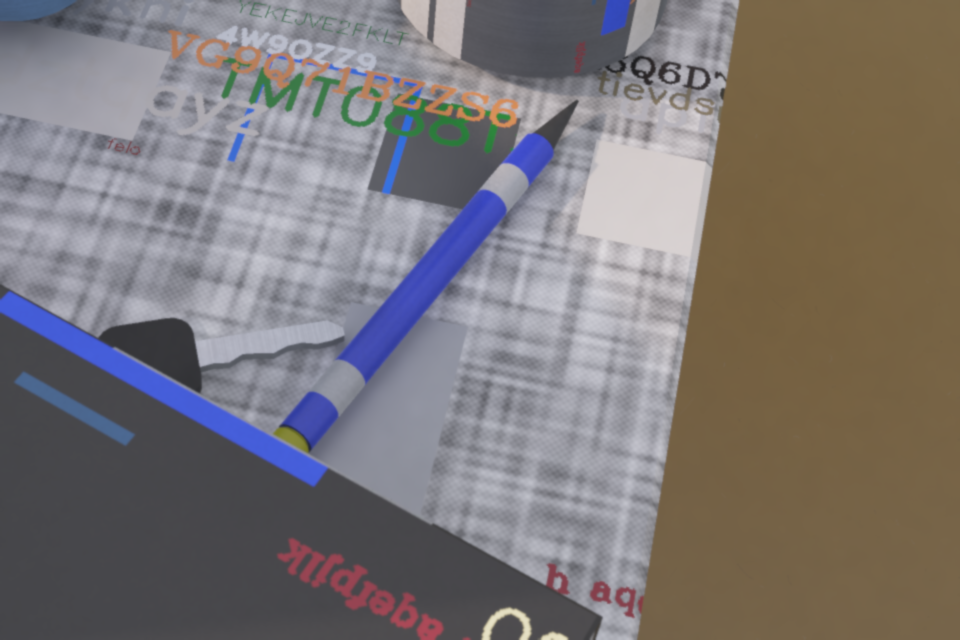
what depth is the pen at x=421, y=287 at Approximately 37.4 cm.
Give the depth of the key at x=197, y=357 relative to the camera. 36.5 cm or so.
Next: pixel x=343, y=548 or pixel x=359, y=343, which is closer to the camera? Pretty sure it's pixel x=343, y=548.
